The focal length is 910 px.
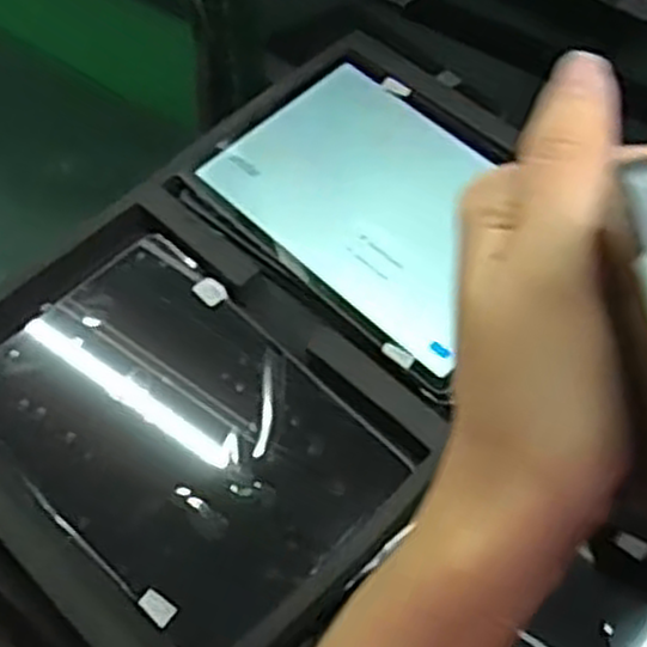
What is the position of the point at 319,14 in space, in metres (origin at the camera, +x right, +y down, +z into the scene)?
(-0.004, -0.350, 1.061)

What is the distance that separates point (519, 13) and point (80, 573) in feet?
2.81

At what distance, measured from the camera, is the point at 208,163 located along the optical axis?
0.66 m

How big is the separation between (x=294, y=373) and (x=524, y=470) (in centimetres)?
37.9

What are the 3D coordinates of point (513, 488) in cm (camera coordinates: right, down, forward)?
(4.2, 3.6, 19.6)

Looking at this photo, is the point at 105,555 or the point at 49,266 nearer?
the point at 105,555

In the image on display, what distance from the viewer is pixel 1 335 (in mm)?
604

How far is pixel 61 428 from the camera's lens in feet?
1.85

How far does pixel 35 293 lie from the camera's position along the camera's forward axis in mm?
614

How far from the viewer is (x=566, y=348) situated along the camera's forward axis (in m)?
0.19

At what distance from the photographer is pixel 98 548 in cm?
52.0

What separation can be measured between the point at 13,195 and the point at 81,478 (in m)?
0.51

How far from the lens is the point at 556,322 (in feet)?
0.62

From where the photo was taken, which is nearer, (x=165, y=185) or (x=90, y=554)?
(x=90, y=554)

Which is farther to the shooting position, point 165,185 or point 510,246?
point 165,185

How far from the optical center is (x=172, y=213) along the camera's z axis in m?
0.65

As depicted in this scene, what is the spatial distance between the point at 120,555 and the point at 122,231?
23.3cm

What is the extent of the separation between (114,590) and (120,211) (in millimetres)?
267

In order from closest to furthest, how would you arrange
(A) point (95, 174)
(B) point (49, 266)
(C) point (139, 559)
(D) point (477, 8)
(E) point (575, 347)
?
(E) point (575, 347), (C) point (139, 559), (B) point (49, 266), (A) point (95, 174), (D) point (477, 8)

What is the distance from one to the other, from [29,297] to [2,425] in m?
0.09

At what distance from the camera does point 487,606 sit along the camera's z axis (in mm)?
213

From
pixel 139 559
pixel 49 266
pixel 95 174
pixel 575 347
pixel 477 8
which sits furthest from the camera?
pixel 477 8

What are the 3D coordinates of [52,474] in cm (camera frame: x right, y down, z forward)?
(-16.3, 9.1, 54.7)
